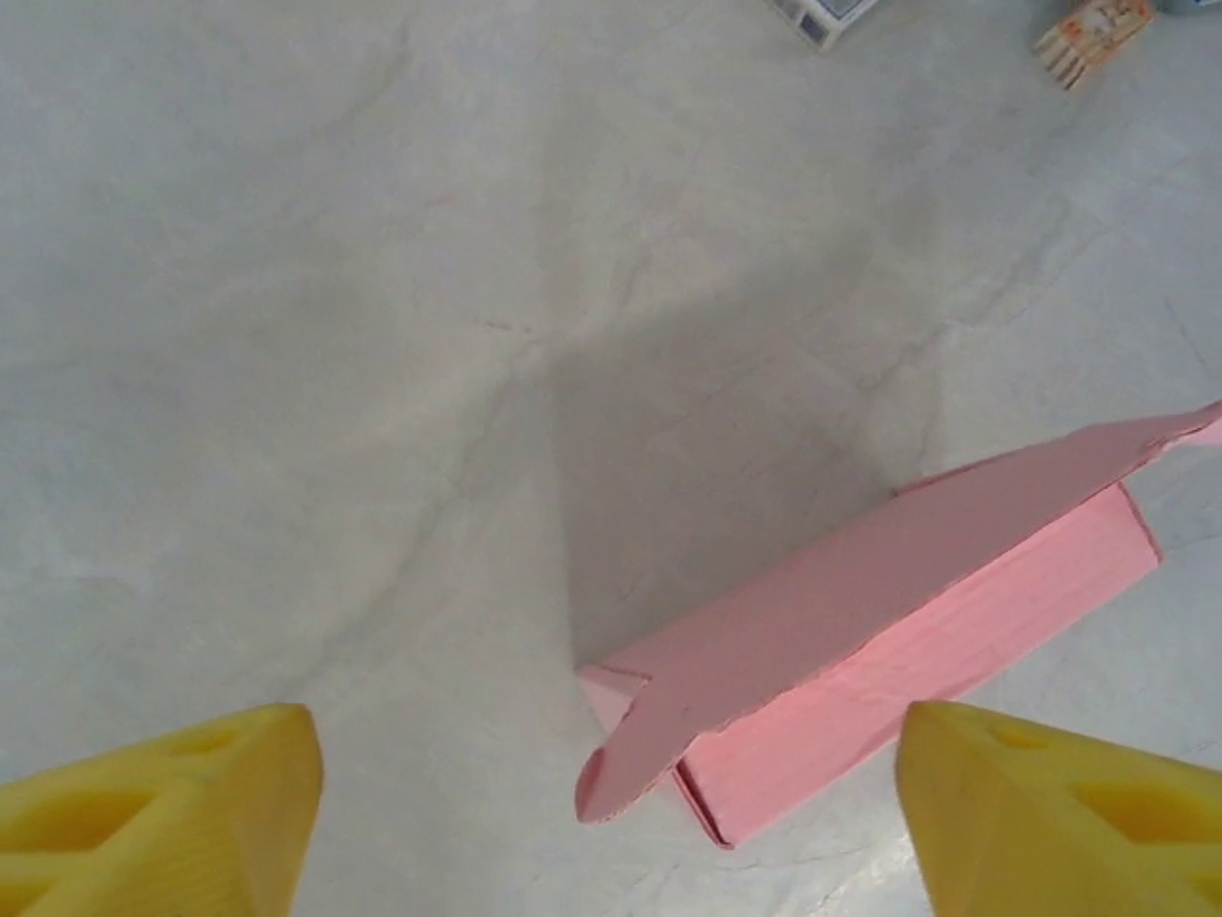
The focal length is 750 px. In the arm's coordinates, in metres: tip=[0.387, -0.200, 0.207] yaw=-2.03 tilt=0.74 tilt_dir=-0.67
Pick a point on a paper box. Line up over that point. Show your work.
Paper box: pixel (770, 688)
Where the gripper would land: (509, 691)
Gap right in the picture ≈ 0.041 m
Gap up in the picture ≈ 0.005 m
Picture right, in the arm's axes = (cos(yaw), sin(yaw)) = (cos(-2.03), sin(-2.03)) = (-0.443, -0.896)
Picture up, in the arm's axes = (-sin(yaw), cos(yaw)) = (0.896, -0.443)
Move = gap right × picture right + gap up × picture up = 0.041 × (-0.443, -0.896) + 0.005 × (0.896, -0.443) = (-0.014, -0.039) m
Target = tip + move = (0.387, -0.200) + (-0.014, -0.039) = (0.373, -0.239) m
Distance to move = √((-0.014)² + (-0.039)²) = 0.041 m
Lined up to begin with (within 0.02 m)? 0.041 ≥ 0.02, so no
